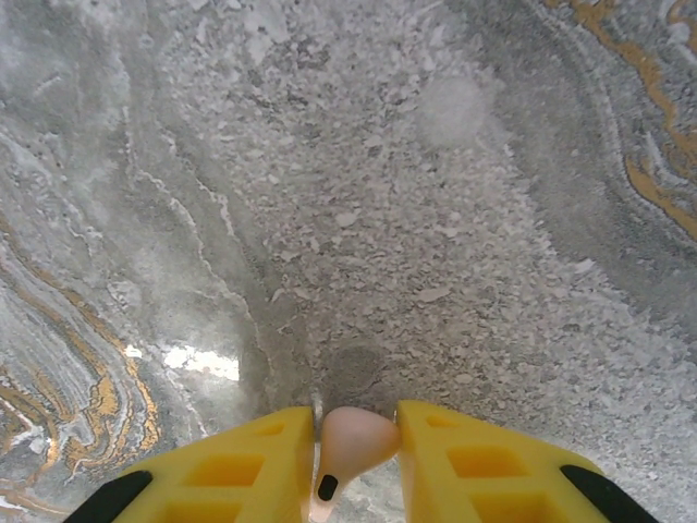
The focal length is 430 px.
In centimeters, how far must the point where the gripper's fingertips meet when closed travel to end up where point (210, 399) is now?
3.2

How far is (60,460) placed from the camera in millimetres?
101

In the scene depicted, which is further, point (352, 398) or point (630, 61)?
point (352, 398)

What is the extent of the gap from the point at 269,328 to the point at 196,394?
0.079 feet

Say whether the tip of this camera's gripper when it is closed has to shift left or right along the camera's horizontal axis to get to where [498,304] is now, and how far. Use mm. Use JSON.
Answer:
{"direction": "right", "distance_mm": 29}

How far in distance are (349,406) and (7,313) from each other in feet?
0.250

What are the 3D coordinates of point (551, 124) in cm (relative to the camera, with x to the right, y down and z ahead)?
(3.6, -2.4, 7.5)

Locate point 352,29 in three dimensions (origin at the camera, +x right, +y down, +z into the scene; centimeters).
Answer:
(0.0, -3.9, 7.2)

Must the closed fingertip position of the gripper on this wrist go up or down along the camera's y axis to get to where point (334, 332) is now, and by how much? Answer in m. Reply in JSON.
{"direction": "up", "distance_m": 0.021}

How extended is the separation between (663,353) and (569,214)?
0.122 ft

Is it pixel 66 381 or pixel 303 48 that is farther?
pixel 66 381

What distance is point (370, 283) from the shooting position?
0.279ft

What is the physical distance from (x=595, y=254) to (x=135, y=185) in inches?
3.52

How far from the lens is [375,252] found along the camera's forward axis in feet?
0.273

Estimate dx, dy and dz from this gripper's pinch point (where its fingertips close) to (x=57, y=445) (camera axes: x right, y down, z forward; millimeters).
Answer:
(-70, 8, 6)

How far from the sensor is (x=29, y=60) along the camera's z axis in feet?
0.248

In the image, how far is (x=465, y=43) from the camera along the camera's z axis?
7.2 cm

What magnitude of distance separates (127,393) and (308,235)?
56 mm

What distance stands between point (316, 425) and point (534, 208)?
0.212ft

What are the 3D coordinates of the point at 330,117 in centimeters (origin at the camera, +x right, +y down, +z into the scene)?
(-0.4, -2.6, 7.6)

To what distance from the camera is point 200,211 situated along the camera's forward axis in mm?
82

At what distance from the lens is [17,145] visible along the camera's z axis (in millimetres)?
80

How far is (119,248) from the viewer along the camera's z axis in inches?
3.35

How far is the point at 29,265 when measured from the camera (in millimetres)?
87
